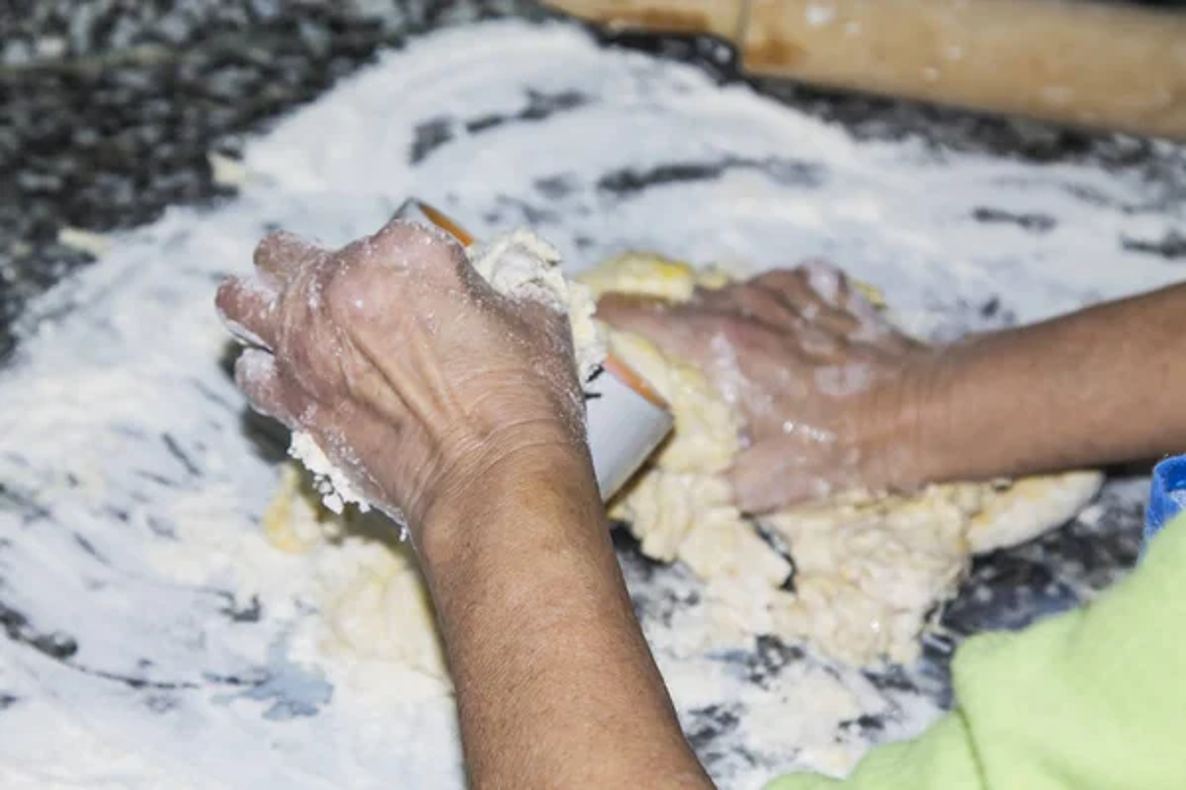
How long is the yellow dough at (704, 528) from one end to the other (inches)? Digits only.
14
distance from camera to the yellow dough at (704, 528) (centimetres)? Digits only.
92
